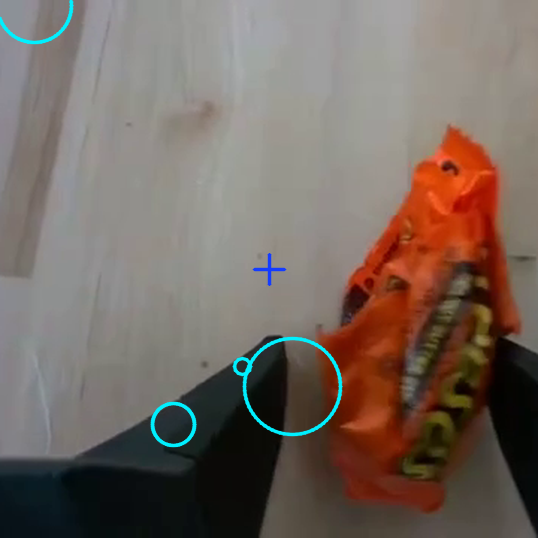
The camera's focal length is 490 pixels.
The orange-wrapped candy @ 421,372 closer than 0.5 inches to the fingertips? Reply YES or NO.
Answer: NO
